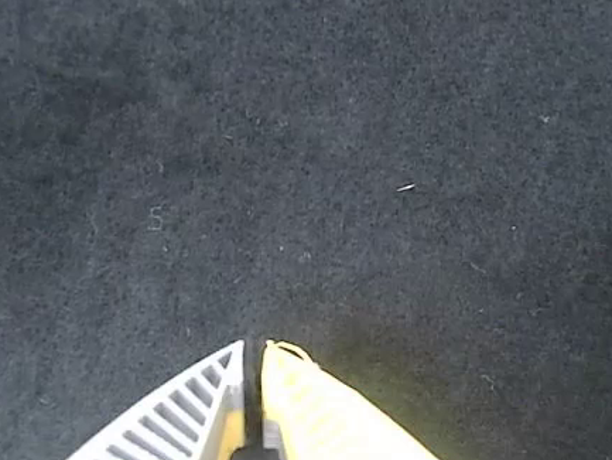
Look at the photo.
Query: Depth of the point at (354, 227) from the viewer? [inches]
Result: 6.3 in
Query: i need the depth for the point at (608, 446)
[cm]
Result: 15.2 cm
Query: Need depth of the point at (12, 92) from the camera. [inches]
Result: 6.5 in
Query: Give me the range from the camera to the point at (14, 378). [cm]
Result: 14.9 cm
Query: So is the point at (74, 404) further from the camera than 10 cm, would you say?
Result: Yes
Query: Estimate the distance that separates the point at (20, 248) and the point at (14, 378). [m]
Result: 0.031 m
